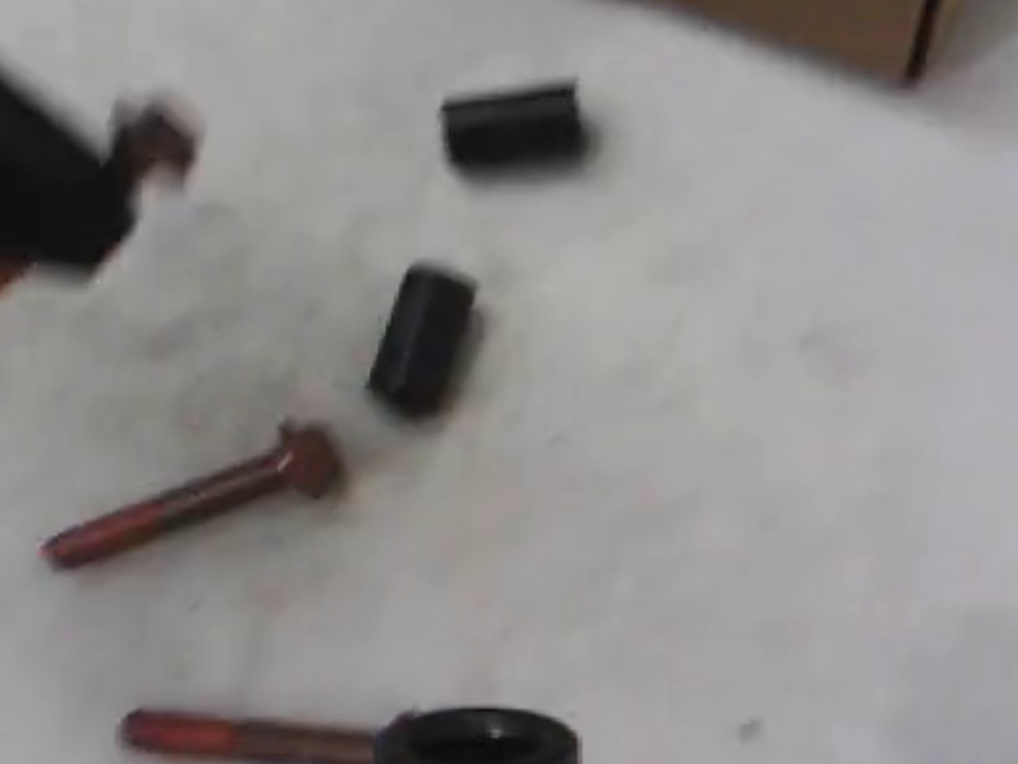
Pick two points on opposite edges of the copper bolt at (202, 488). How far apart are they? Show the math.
Actual size: about 6.0 cm
Endpoints: (72, 527), (336, 450)
Size in pixels = sqrt((336 - 72)^2 + (527 - 450)^2) = 275 px
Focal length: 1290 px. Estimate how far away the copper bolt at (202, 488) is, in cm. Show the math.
Depth = focal length * actual size / size in pixels = 1290 * 6.0 / 275 = 28.1 cm
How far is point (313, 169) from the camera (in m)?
0.29
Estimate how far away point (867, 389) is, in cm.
25.3
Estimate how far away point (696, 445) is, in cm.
25.8
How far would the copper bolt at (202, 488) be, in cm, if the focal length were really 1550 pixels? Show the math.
Depth = focal length * actual size / size in pixels = 1550 * 6.0 / 275 = 33.8 cm
